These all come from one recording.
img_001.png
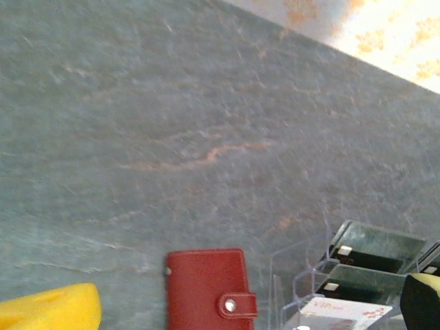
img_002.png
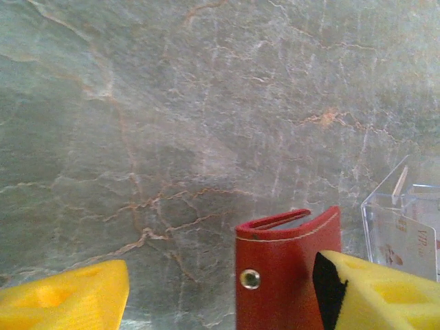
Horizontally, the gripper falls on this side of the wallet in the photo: left
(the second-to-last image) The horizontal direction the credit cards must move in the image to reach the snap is left.
